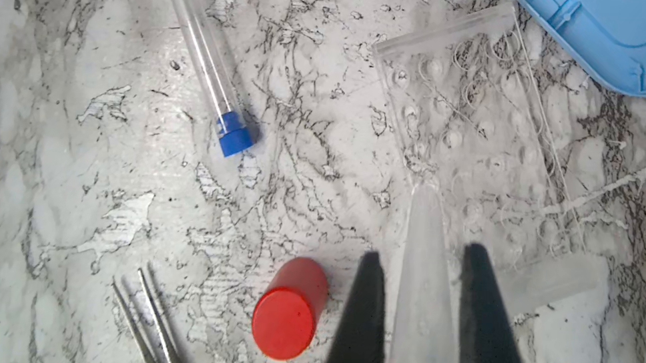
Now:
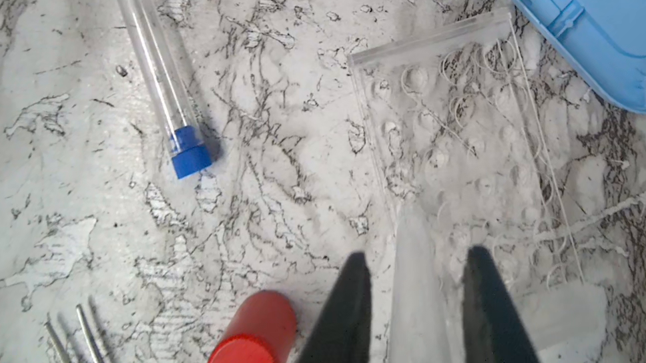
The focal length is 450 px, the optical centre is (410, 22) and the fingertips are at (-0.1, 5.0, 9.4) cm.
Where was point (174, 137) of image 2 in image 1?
[221, 121]
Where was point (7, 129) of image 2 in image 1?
[79, 116]
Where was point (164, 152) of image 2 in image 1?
[212, 135]
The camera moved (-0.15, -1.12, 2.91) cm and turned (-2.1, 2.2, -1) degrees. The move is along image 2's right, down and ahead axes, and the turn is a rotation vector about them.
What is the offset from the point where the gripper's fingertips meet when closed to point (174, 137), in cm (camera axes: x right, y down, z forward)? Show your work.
Same point in image 1: (221, 121)
Lens distortion: small
With the camera's turn undone = (221, 121) rotated by (2.1, -2.2, 1) degrees = (200, 102)
Shift in y = 102 - 137 = -35 px
Pixels from centre = 102 - 22 = 80 px
Depth = (focal length * move down - pixels from centre * move ahead) / shift = (450 * (-1.12) - 80 * 2.91) / (-35) = (-504 - 232.8) / (-35) = -736.8 / (-35) = 21.1 cm
Right of the camera ≈ -11.1 cm
Down from the camera ≈ 5.1 cm
Offset = (right, down, depth) - fingertips = (-11.1, 5.1, 21.1) - (-0.1, 5.0, 9.4) = (-11.0, 0.1, 11.7) cm
Between the fingers? no
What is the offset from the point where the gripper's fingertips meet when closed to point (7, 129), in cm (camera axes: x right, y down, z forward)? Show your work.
Same point in image 1: (79, 116)
Lens distortion: small
With the camera's turn undone = (79, 116) rotated by (2.1, -2.2, 1) degrees = (52, 95)
Shift in x = 52 - 7 = 45 px
Pixels from centre = 52 - 410 = -358 px
Depth = (focal length * move right - pixels from centre * move ahead) / shift = (450 * (-0.15) - (-358) * 2.91) / 45 = (-67.5 - (-1041.78)) / 45 = 974.28 / 45 = 21.7 cm
Right of the camera ≈ -19.5 cm
Down from the camera ≈ 4.8 cm
Offset = (right, down, depth) - fingertips = (-19.5, 4.8, 21.7) - (-0.1, 5.0, 9.4) = (-19.4, -0.2, 12.3) cm
Between the fingers? no
